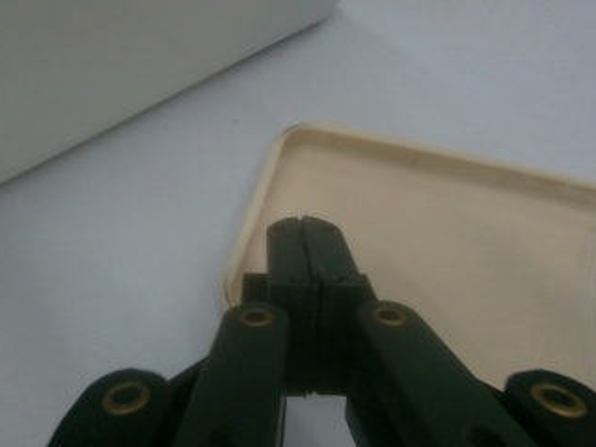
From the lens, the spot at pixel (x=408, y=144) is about 15.5 cm away.
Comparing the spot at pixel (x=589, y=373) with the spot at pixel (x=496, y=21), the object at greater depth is the spot at pixel (x=496, y=21).
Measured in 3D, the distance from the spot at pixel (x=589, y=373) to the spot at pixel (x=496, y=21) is 16.1 cm.
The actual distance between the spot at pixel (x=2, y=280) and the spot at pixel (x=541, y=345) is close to 17.3 cm.
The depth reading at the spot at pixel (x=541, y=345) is 13.0 cm.
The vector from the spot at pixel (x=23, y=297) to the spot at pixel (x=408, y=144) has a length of 14.5 cm.
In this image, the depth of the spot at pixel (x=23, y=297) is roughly 12.4 cm.
